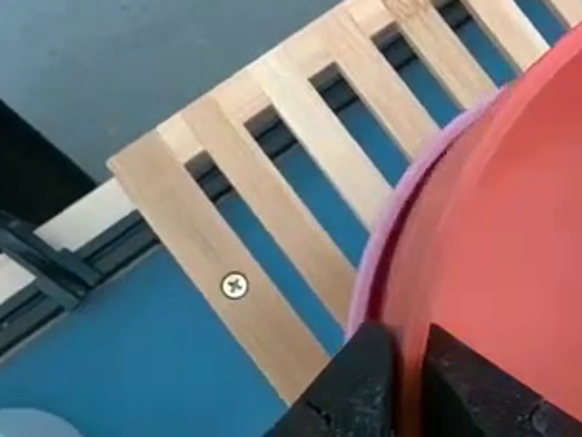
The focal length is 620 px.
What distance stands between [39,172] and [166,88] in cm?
51.6

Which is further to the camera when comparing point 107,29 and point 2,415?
point 107,29

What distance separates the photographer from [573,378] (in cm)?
13.5

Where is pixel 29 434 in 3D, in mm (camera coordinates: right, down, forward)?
(-120, 100, 291)

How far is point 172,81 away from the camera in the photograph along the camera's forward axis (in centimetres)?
125.2

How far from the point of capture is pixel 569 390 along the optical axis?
0.134 meters

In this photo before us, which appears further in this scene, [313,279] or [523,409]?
[313,279]

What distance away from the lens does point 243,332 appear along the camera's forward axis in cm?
19.2

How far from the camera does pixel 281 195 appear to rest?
0.198m

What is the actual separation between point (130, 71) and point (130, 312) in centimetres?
98.9

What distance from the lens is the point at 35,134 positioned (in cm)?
74.8

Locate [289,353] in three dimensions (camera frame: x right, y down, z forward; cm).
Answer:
(0.0, 4.2, 19.1)

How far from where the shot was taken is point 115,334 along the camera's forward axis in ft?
1.128

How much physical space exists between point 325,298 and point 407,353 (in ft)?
0.339

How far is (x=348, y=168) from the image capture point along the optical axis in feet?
0.652

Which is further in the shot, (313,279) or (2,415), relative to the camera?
(2,415)

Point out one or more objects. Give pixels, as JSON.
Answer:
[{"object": "pink bowl", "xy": [378, 249]}]

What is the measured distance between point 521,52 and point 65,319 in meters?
0.266
